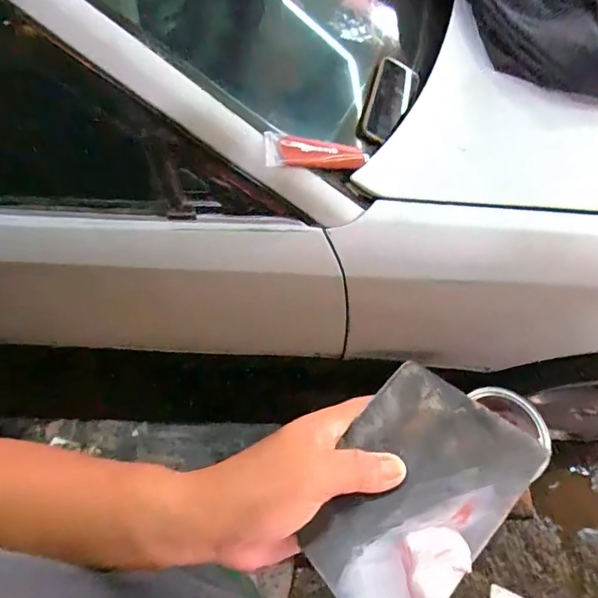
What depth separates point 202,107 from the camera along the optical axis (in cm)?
69.2

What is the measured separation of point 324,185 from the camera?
74.4cm

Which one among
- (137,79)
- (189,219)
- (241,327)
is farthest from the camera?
(241,327)

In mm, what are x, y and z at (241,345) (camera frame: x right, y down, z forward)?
(-124, 100, 1039)

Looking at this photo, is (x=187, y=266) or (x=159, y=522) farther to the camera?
(x=187, y=266)

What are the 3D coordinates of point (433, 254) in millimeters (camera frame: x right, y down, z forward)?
(225, -76, 768)

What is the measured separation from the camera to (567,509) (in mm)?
1349

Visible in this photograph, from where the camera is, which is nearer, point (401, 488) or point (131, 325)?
point (401, 488)

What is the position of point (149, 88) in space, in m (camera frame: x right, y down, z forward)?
(-0.215, -0.304, 0.666)

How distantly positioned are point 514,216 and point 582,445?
96.5 centimetres

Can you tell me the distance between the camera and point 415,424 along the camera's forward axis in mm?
305

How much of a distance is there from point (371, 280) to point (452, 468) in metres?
0.549

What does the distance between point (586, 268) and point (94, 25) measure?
823mm

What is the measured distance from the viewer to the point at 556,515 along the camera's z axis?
1360 millimetres

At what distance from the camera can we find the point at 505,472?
0.914ft

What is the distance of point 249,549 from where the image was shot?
28.1cm

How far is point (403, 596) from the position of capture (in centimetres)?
25.7

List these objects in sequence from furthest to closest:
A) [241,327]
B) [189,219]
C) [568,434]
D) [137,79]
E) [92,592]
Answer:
[568,434], [241,327], [189,219], [137,79], [92,592]

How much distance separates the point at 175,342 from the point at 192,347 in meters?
0.043

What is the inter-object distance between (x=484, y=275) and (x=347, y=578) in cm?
62.2

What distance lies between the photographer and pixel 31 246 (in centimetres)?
81.9

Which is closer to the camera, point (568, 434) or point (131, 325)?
point (131, 325)

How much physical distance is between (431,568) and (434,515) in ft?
0.094
